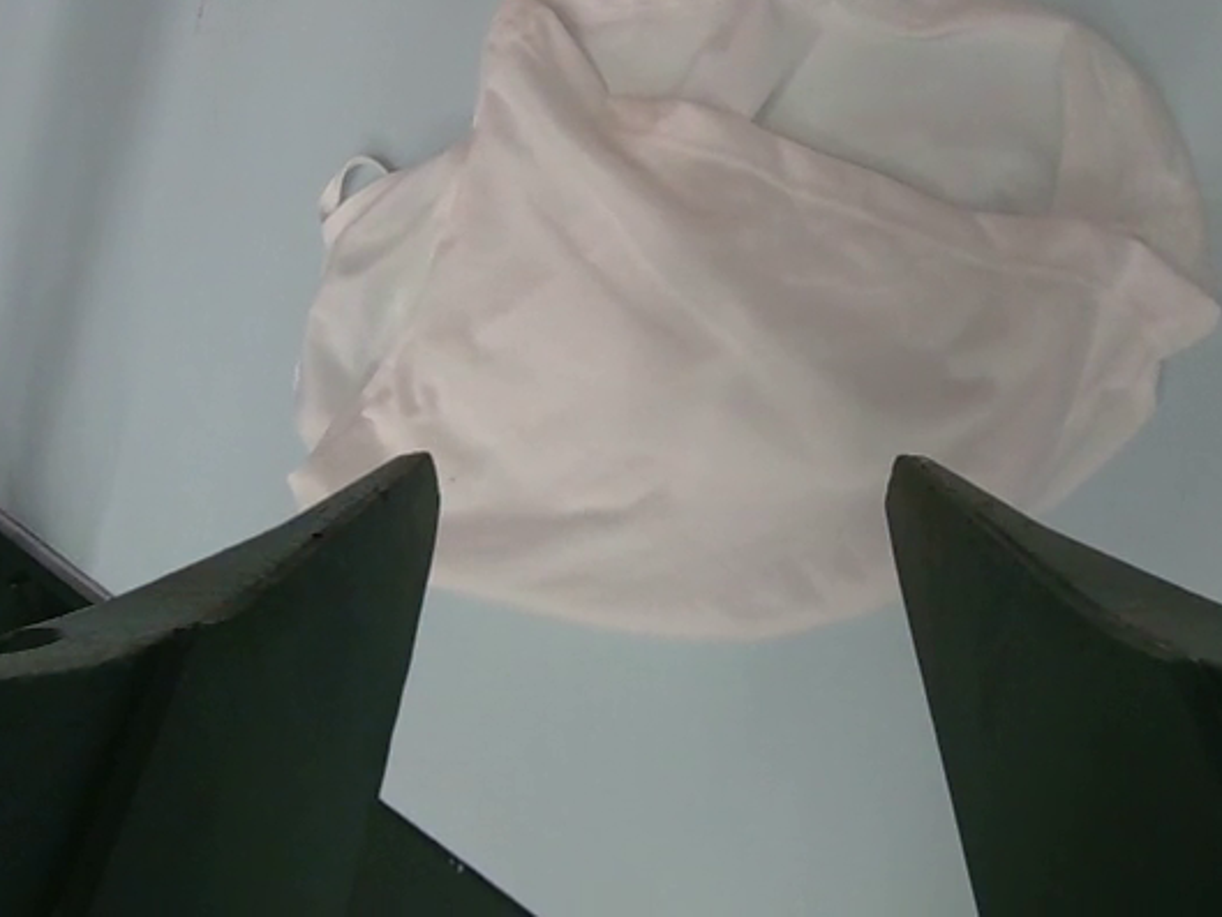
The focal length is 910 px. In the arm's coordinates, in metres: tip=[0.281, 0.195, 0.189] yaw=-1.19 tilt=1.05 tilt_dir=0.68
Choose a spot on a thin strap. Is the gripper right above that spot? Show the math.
Thin strap: pixel (331, 199)
Going straight down, the gripper lands at: (900, 457)
Error right in the image ≈ -0.254 m
Error up in the image ≈ 0.118 m
Image right, in the arm's axes = (cos(yaw), sin(yaw)) = (cos(-1.19), sin(-1.19)) = (0.372, -0.928)
Image up, in the arm's axes = (-sin(yaw), cos(yaw)) = (0.928, 0.372)
Move = error right × image right + error up × image up = -0.254 × (0.372, -0.928) + 0.118 × (0.928, 0.372) = (0.015, 0.280) m
Goal = tip + move = (0.281, 0.195) + (0.015, 0.280) = (0.296, 0.475) m
Length of the move = √(0.015² + 0.280²) = 0.280 m
Lined up (within 0.02 m)? 0.280 ≥ 0.02, so no
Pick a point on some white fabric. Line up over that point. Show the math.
White fabric: pixel (800, 213)
Going straight down, the gripper lands at: (900, 457)
Error right in the image ≈ -0.032 m
Error up in the image ≈ 0.085 m
Image right, in the arm's axes = (cos(yaw), sin(yaw)) = (cos(-1.19), sin(-1.19)) = (0.372, -0.928)
Image up, in the arm's axes = (-sin(yaw), cos(yaw)) = (0.928, 0.372)
Move = error right × image right + error up × image up = -0.032 × (0.372, -0.928) + 0.085 × (0.928, 0.372) = (0.067, 0.061) m
Goal = tip + move = (0.281, 0.195) + (0.067, 0.061) = (0.348, 0.256) m
Length of the move = √(0.067² + 0.061²) = 0.091 m
Already lined up (within 0.02 m)? 0.091 ≥ 0.02, so no
